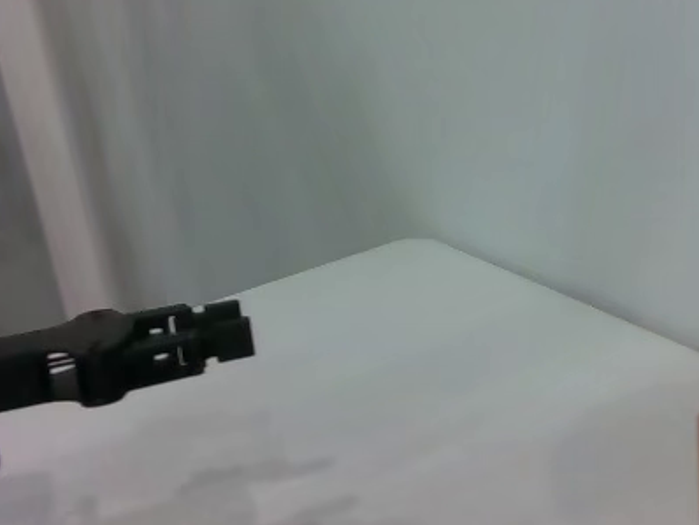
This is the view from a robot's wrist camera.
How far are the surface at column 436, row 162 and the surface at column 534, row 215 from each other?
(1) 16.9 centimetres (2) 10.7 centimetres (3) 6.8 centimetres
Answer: (2)
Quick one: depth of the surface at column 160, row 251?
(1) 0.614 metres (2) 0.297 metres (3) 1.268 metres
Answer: (3)
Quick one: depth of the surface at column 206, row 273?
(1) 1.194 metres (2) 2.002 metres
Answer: (1)
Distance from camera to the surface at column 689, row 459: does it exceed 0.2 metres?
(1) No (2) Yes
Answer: (2)
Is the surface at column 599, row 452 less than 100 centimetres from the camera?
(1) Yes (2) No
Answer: (1)
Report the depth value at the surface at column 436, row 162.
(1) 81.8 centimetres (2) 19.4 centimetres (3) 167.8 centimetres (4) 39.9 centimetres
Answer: (1)
